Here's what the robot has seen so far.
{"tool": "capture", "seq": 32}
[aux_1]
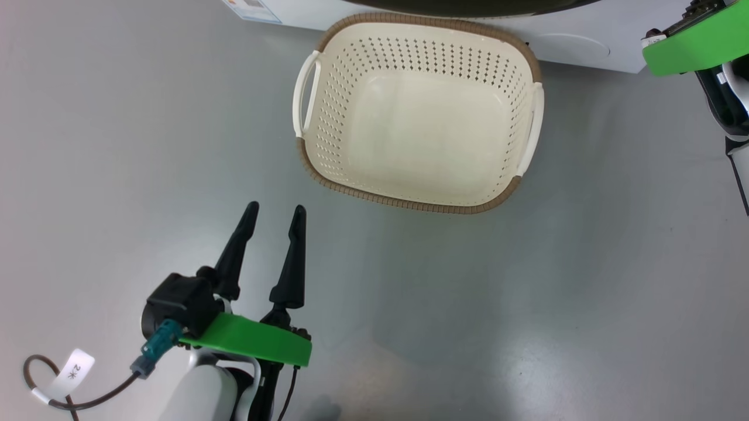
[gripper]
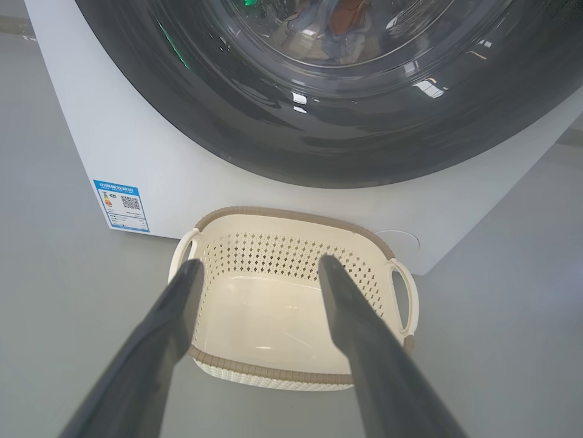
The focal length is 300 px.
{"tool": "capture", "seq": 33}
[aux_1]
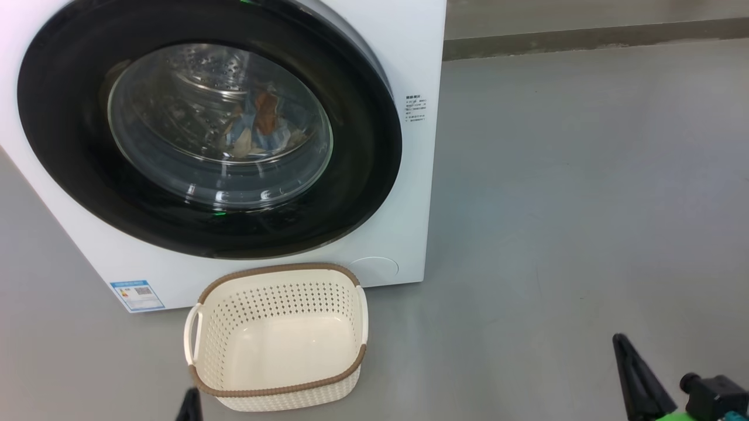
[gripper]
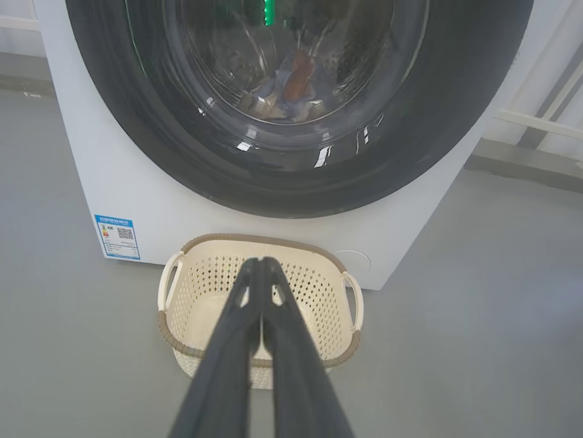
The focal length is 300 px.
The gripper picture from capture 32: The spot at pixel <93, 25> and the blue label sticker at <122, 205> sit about 27.6cm from each other.
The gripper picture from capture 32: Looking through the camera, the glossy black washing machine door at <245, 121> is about 29.2cm away.
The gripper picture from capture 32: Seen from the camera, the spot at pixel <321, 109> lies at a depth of 29.5cm.
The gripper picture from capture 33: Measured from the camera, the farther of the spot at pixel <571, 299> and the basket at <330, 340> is the spot at pixel <571, 299>.
